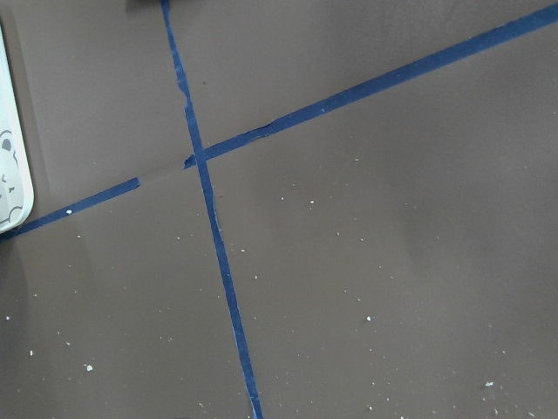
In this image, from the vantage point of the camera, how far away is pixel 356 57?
279 mm

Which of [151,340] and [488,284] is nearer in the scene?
[488,284]

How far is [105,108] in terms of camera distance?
1.275 ft

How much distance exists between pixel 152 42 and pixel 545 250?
13.53 inches

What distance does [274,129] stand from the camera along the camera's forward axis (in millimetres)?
309

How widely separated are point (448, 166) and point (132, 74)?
0.942 ft

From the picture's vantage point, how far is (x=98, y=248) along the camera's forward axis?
1.307 feet

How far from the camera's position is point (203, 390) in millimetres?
345

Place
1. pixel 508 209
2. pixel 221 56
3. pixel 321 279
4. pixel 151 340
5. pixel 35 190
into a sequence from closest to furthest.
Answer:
pixel 508 209 < pixel 321 279 < pixel 221 56 < pixel 151 340 < pixel 35 190

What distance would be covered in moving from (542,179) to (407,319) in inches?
4.65

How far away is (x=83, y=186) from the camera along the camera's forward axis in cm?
40.6

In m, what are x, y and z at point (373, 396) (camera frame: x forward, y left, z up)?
(0.280, -0.065, -0.131)

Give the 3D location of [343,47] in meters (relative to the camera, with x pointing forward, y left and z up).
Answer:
(0.283, -0.044, 0.113)

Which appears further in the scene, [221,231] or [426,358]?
[221,231]

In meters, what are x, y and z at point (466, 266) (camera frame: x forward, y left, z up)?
(0.252, -0.117, -0.036)

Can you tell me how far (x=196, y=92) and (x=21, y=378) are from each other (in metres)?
0.388

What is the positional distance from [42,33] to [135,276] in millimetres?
282

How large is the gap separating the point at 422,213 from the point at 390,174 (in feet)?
0.109

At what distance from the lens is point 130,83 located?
0.374 meters

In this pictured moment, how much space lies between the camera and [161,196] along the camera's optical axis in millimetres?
361

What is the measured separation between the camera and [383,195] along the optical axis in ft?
0.898

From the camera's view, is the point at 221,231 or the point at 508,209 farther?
the point at 221,231

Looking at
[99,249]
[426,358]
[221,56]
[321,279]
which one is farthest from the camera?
[99,249]
